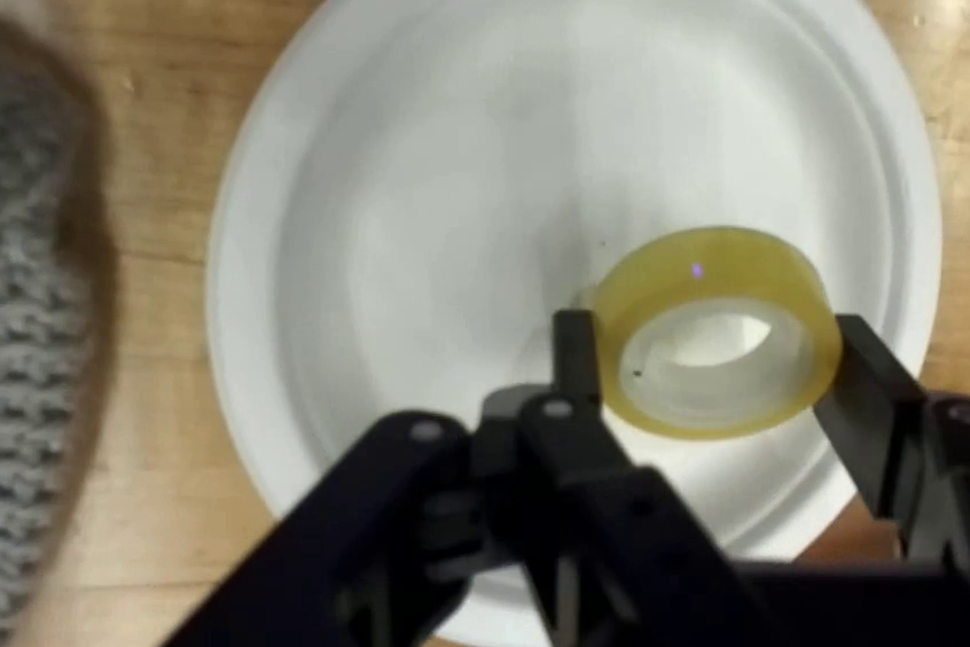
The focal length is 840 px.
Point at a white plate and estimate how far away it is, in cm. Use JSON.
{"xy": [513, 91], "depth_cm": 16.3}
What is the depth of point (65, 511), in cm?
16.7
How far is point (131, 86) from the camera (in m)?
0.156
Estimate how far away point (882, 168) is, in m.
0.183
